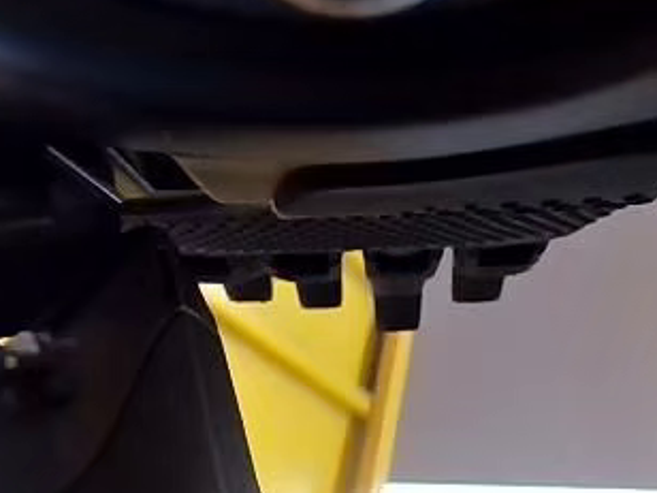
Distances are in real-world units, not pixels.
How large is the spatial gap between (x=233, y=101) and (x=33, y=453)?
3.3 cm

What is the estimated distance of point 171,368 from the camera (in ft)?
0.201

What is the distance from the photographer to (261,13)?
0.179ft

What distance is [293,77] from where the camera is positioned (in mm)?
55

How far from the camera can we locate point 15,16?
0.051m

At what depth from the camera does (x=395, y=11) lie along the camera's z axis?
56mm

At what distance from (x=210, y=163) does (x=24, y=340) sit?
2.3 cm

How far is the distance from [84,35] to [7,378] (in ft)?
0.090

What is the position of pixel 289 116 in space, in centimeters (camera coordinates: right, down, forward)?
(-0.3, -1.0, 5.6)

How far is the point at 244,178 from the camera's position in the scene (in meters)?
0.065

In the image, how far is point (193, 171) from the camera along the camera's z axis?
0.063 m

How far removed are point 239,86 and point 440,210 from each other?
29 millimetres

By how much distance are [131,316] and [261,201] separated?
0.019 metres

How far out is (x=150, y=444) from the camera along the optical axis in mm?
57

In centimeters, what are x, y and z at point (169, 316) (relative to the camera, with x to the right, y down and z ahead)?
(-1.6, 0.7, 6.3)

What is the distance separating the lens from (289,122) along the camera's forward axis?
0.056 metres

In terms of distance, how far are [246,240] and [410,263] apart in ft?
0.115

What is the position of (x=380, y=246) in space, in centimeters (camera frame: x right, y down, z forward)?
(0.7, 0.0, 8.8)
